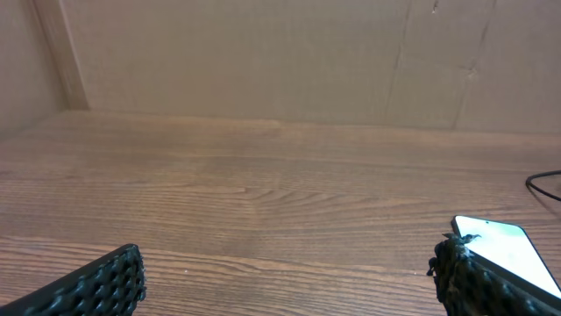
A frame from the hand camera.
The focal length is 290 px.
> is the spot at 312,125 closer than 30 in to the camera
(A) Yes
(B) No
A
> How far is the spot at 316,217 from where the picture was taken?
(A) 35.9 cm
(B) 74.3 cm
A
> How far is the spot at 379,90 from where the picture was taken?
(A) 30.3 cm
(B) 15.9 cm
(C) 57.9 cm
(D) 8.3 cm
C
